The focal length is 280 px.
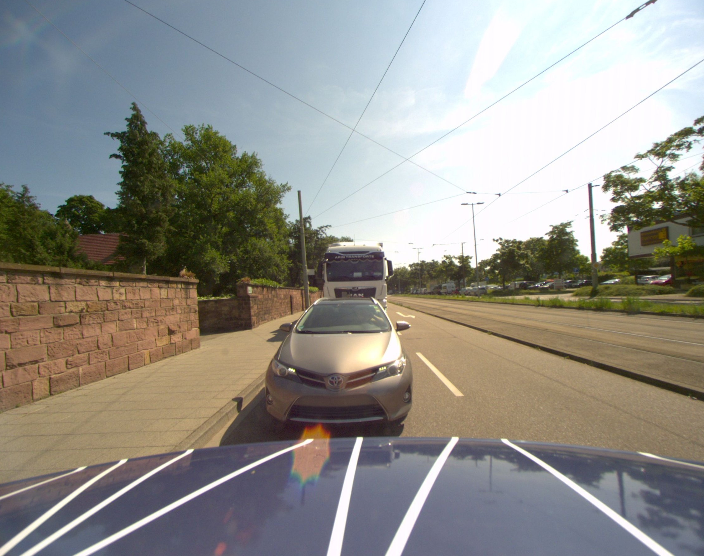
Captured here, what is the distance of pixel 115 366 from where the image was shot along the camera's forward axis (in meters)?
5.39

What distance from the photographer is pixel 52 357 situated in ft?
14.3

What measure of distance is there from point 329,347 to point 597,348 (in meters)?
6.94

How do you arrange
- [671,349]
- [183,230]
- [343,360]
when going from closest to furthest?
[343,360]
[671,349]
[183,230]

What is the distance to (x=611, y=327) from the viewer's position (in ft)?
30.1

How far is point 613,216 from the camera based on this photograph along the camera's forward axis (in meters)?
18.7

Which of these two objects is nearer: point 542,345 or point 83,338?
point 83,338

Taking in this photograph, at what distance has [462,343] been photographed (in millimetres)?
8454

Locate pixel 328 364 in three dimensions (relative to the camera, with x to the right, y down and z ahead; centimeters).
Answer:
(-26, 98, 314)

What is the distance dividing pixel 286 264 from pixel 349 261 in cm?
2291

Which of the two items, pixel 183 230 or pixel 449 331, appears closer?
pixel 449 331

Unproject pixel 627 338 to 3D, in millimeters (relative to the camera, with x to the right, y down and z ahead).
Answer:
(7628, 1678, 7465)

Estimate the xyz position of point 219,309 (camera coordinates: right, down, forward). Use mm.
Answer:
(-6032, 1462, 12971)

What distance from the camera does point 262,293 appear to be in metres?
14.6

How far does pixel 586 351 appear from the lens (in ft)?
21.3

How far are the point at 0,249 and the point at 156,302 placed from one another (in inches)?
1286

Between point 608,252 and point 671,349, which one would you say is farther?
point 608,252

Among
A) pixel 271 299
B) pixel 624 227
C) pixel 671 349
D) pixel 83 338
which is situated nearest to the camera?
pixel 83 338

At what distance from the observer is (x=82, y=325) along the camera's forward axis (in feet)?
15.9

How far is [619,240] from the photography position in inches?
1910

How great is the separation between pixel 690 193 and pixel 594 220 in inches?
421

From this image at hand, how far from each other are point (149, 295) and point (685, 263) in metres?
40.7

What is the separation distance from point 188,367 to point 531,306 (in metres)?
19.4
